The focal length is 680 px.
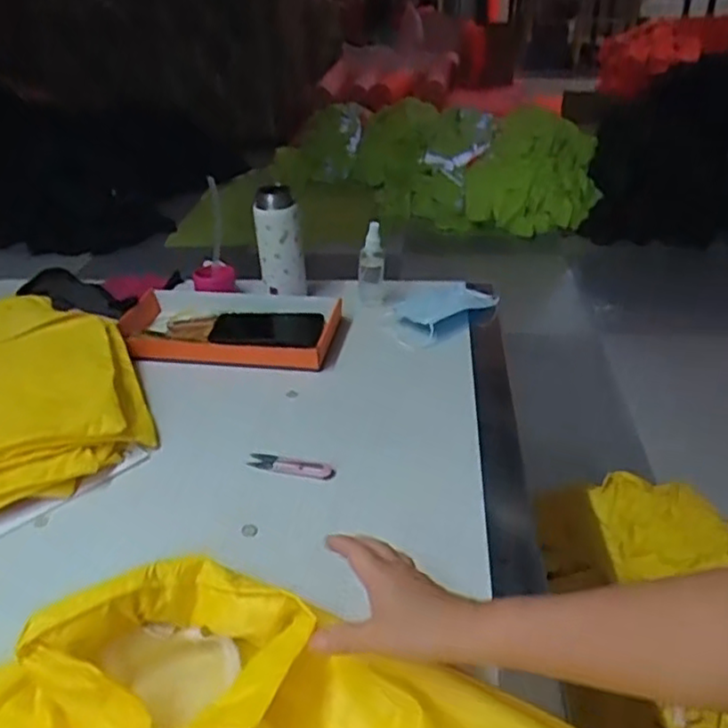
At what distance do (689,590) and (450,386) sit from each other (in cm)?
55.0

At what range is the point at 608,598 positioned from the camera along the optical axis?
424 millimetres

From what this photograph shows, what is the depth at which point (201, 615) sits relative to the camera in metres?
0.547

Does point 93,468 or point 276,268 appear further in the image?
point 276,268

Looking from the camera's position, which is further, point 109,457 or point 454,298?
point 454,298

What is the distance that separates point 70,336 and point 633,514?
1.058 m

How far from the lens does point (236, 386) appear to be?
913mm

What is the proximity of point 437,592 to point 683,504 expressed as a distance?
95.9cm

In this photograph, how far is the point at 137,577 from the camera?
0.534 metres

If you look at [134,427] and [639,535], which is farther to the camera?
[639,535]

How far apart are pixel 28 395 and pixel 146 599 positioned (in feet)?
1.332

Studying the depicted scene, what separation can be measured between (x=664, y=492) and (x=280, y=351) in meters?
0.804

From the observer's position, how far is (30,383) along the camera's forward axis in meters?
0.844

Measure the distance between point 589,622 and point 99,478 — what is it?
54.4 cm

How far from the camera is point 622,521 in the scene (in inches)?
52.55

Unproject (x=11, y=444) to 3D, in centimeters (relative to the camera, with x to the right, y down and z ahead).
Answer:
(-38.2, 8.7, 73.3)

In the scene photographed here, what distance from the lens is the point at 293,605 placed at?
0.531 meters

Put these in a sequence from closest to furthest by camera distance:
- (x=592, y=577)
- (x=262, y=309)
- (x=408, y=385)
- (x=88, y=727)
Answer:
(x=88, y=727)
(x=408, y=385)
(x=262, y=309)
(x=592, y=577)

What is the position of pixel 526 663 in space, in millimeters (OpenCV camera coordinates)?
(105, 194, 438)

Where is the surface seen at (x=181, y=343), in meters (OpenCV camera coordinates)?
(-0.257, -0.029, 0.953)

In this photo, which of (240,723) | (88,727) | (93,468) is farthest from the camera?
(93,468)

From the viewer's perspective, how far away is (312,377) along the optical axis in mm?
918

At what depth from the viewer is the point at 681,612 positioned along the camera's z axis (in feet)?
1.302
